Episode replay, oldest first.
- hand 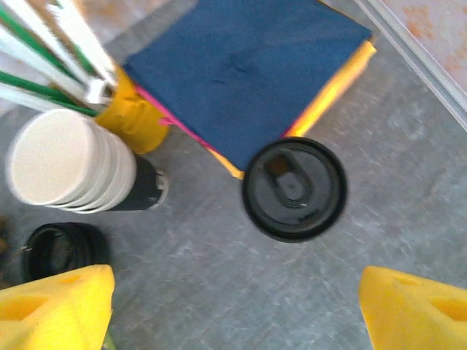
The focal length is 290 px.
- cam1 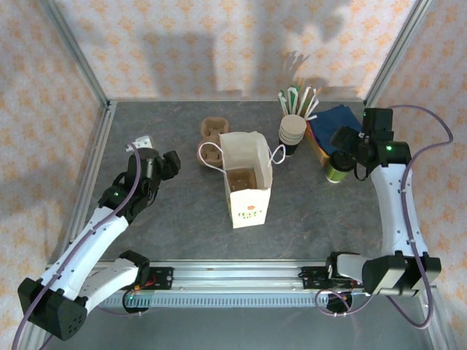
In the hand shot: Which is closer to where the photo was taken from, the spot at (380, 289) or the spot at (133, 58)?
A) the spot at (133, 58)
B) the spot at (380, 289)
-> B
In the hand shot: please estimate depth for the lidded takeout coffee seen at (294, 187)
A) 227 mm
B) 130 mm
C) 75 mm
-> A
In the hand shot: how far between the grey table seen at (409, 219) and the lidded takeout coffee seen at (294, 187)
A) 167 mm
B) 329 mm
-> A
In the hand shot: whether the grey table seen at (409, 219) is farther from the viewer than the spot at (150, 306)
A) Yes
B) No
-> B
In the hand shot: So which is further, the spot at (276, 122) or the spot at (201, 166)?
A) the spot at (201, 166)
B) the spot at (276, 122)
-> A
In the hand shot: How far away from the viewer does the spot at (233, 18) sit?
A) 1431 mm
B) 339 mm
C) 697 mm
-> B
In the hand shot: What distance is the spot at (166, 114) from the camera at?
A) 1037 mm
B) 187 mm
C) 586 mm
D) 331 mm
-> D
